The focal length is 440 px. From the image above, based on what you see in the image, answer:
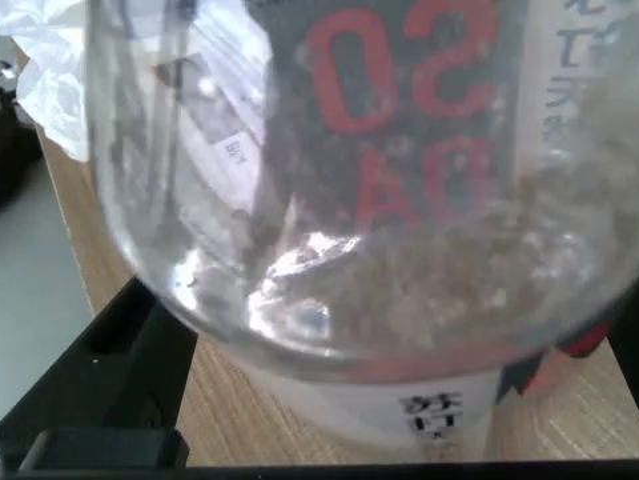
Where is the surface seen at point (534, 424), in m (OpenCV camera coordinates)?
(0.082, 0.071, 0.159)

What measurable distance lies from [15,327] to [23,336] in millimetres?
47

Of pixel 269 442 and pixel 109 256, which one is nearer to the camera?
pixel 269 442

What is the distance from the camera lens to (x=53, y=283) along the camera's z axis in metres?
1.19

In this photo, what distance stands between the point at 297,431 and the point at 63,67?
0.29 m

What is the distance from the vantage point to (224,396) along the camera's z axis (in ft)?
0.65

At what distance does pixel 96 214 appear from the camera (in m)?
0.29

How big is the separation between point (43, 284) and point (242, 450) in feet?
4.02

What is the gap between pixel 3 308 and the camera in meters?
1.19

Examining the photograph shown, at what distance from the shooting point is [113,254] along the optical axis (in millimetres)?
265

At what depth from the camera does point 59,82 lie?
0.31 metres

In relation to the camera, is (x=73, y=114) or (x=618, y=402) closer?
(x=618, y=402)

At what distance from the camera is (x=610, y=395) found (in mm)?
157

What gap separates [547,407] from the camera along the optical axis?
16.1 centimetres

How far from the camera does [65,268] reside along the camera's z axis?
1.21 metres

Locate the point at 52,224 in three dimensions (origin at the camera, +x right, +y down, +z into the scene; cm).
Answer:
(-77.7, -4.5, 133.2)

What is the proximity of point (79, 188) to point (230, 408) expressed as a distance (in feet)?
0.66

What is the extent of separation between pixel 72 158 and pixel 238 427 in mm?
242

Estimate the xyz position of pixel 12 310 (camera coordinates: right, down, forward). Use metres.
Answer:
(-0.787, 0.180, 1.179)

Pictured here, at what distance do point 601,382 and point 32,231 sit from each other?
1.51m
